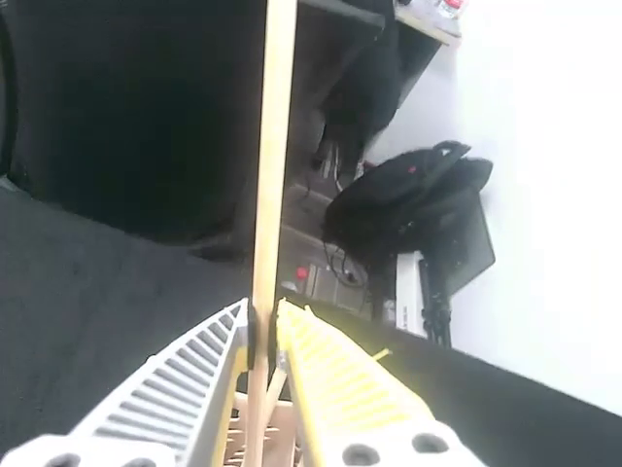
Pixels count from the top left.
[INFO] range to the surface at (457, 295) (centimetres): 122
[INFO] nearest pick (the surface at (496, 268), the surface at (577, 416)): surface at (577, 416)
[INFO] the surface at (457, 295) distance from the surface at (496, 268) (centimetres): 16
[INFO] the surface at (501, 346) distance to camera (centimetres): 103
[INFO] the surface at (528, 97) camera distance (centimetres): 107
[INFO] the surface at (471, 266) vs the surface at (506, 333) closest: surface at (506, 333)
[INFO] the surface at (506, 333)–the surface at (501, 346) distance (centimetres): 4
